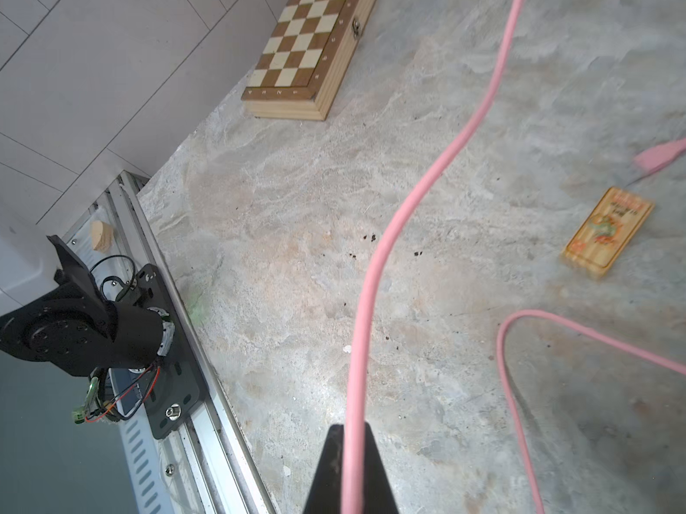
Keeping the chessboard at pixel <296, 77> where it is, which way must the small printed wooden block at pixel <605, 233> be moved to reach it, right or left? left
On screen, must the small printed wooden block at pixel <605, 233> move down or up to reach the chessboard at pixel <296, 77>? up
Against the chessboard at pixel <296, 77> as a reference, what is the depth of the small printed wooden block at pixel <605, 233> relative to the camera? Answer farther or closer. closer
